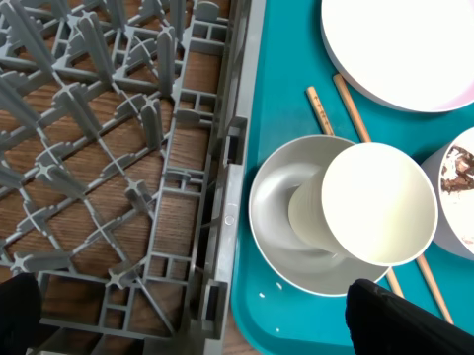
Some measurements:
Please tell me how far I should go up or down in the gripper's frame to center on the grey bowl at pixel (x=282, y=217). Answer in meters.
0.081 m down
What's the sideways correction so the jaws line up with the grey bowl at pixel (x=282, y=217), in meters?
0.077 m to the right
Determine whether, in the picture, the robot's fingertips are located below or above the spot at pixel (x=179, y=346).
above
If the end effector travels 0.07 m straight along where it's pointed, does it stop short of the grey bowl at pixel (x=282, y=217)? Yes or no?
yes
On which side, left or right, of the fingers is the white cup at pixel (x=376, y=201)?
right
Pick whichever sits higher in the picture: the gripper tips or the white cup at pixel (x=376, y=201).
the white cup at pixel (x=376, y=201)
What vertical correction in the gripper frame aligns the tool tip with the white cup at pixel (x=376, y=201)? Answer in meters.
0.031 m down
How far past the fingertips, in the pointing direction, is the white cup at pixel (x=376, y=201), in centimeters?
10.7 cm
